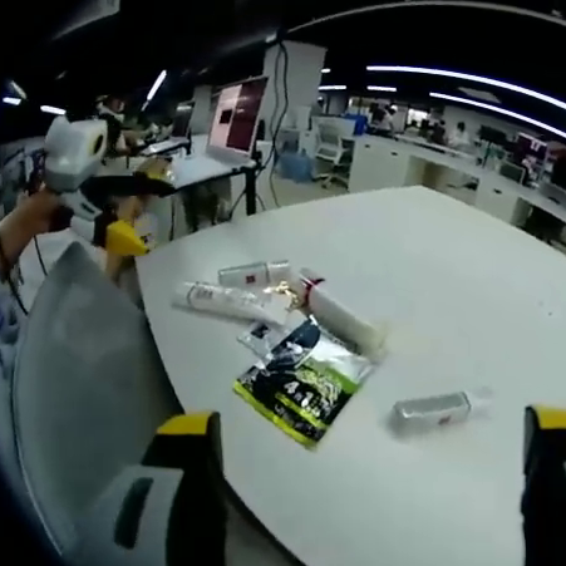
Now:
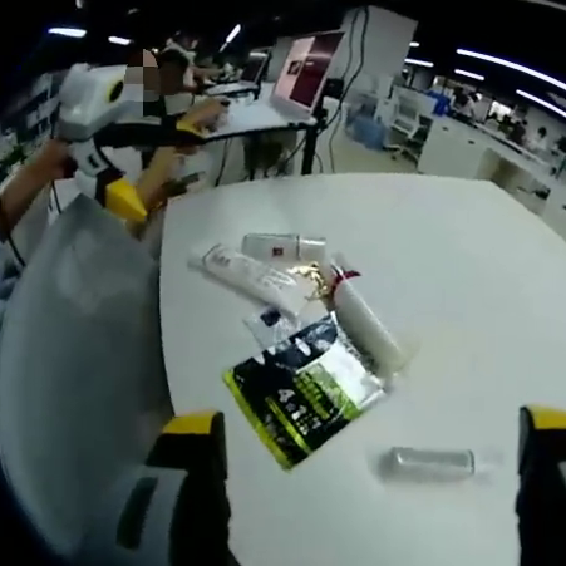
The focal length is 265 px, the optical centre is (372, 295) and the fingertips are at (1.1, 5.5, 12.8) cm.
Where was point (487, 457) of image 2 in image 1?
[480, 394]
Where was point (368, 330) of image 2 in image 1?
[345, 322]
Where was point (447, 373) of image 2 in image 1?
[421, 341]
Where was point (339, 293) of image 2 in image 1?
[312, 298]
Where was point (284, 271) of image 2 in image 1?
[261, 293]
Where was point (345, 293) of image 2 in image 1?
[317, 297]
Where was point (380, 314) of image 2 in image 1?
[352, 306]
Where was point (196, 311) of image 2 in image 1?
[191, 341]
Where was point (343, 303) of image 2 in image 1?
[317, 305]
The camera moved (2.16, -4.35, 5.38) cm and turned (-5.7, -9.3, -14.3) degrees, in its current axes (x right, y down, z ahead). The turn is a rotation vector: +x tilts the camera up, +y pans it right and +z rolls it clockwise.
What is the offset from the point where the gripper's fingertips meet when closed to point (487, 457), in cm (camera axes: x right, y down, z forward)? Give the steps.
In image 1: (480, 394)
Lens distortion: too large to triangulate
Estimated depth: about 22.2 cm
Right of the camera: about 12.2 cm
Down from the camera: about 17.2 cm
From the fingertips = (right, down, depth) - fingertips = (12.2, 17.2, 22.2) - (1.1, 5.5, 12.8) = (11.1, 11.7, 9.4) cm
If I closed now, would that point be between the fingertips? no
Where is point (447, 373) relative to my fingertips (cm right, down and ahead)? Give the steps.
In image 1: (421, 341)
Lens distortion: too large to triangulate
Estimated depth: about 30.2 cm
Right of the camera: about 9.1 cm
Down from the camera: about 9.5 cm
From the fingertips = (right, down, depth) - fingertips = (9.1, 9.5, 30.2) - (1.1, 5.5, 12.8) = (8.0, 4.0, 17.4) cm
If I closed now, would that point be between the fingertips? no
